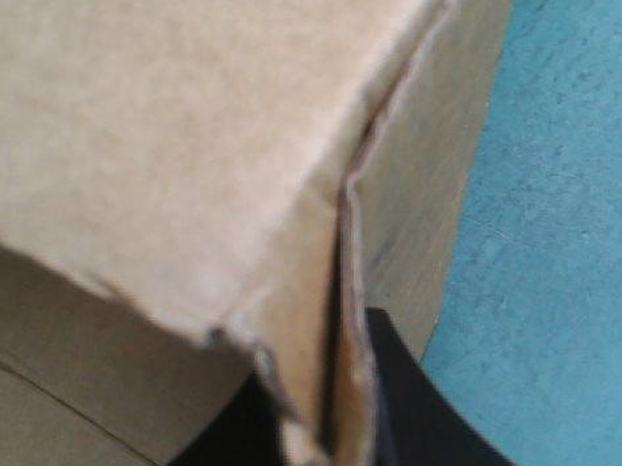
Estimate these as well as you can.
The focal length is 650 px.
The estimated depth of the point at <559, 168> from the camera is 0.27 meters.
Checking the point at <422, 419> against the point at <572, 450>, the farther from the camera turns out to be the point at <572, 450>.
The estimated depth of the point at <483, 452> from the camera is 0.08 meters.
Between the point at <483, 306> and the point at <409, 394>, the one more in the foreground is the point at <409, 394>.
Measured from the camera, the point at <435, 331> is 0.25 meters away.
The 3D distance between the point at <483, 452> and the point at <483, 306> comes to 0.18 meters.
